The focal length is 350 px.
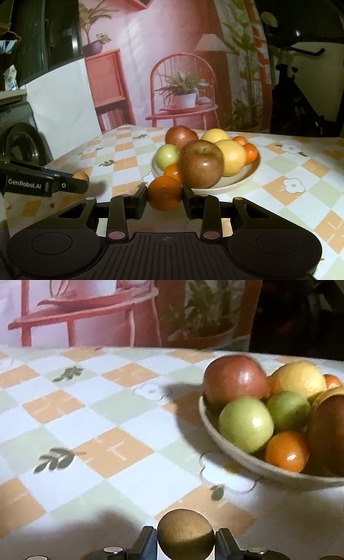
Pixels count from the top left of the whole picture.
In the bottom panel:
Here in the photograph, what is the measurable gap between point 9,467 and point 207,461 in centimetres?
18.0

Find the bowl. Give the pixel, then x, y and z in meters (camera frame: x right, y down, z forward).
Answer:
[224, 446], at (0.044, 0.021, 0.282)

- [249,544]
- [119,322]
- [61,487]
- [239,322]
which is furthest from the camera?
[239,322]

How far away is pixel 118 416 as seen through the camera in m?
0.357

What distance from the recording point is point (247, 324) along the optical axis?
137.4 cm

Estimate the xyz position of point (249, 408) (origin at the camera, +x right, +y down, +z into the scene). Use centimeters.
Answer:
(6.5, -1.0, 28.5)

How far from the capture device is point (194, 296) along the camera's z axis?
112.0 centimetres

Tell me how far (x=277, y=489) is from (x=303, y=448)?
1.59 inches

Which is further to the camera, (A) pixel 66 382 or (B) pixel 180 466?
(A) pixel 66 382

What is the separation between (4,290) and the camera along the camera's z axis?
0.698m

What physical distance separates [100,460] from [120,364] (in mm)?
203

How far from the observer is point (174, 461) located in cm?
30.1

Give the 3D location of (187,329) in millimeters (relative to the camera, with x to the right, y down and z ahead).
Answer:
(51, -315, 1170)

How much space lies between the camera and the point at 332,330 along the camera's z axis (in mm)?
1234

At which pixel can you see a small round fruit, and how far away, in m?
(186, 535), 0.145 m

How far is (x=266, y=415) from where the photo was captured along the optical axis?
0.286 m

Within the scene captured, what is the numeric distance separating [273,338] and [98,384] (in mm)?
1192

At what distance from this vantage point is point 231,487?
0.903 feet

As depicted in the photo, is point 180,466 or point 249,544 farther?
point 180,466
